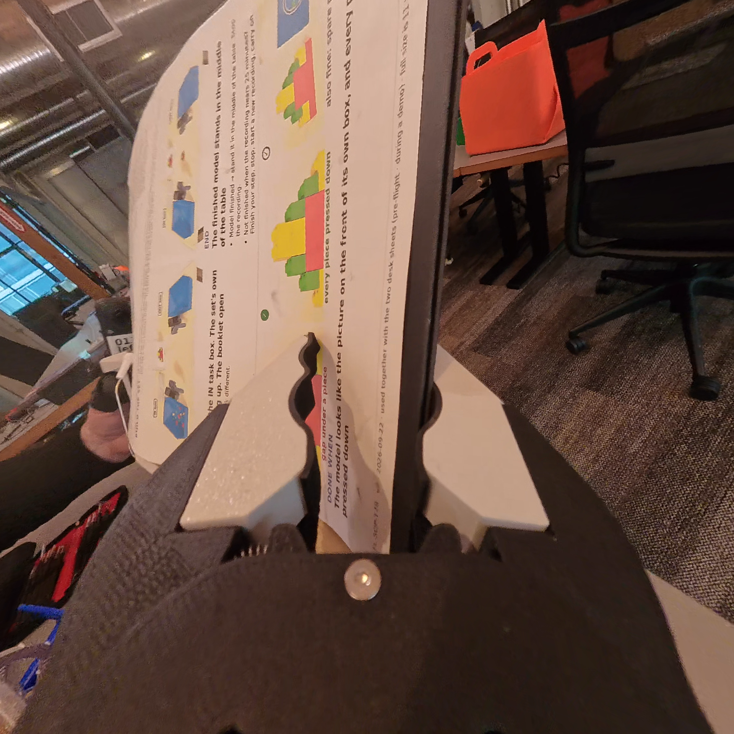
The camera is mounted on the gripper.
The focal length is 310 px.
Query: Could you check which is nearer to the camera, point (x=699, y=560) or point (x=353, y=182)?
Result: Point (x=353, y=182).
Query: What's the distance from my viewpoint to point (x=213, y=518)? Use cm. Round it.
Result: Around 6 cm.
Query: Would you say point (x=46, y=528) lies more than 100 cm from where the camera is?
Result: No.
Query: Which one is more distant from the lens: point (x=34, y=460) or point (x=538, y=369)?
Result: Point (x=538, y=369).
Query: How far is point (x=353, y=182) to point (x=213, y=518)? Use cm. Round it.
Result: Around 12 cm.
Query: From this vantage point, how far off is point (x=439, y=197)? Use cm. Round it.
Result: Around 9 cm.
